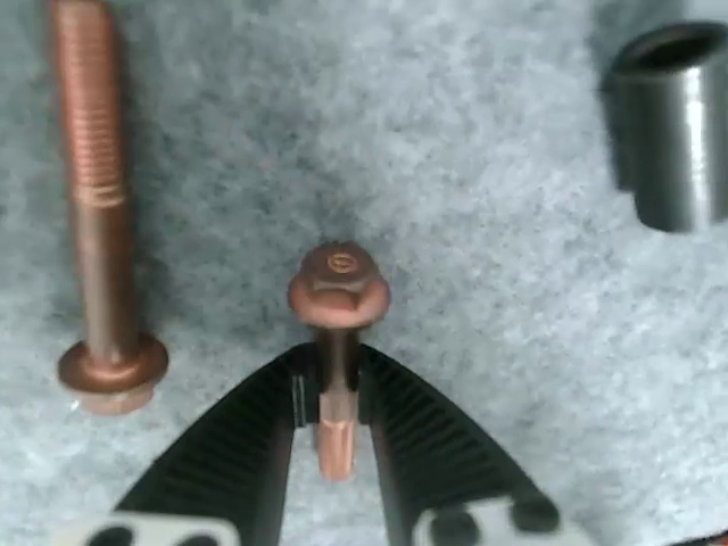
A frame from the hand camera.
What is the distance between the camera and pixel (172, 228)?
roughly 10.0 centimeters
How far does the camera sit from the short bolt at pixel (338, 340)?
roughly 10.8 centimeters
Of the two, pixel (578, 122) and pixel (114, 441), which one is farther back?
pixel (114, 441)
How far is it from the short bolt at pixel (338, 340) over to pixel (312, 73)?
roughly 5.2 centimeters
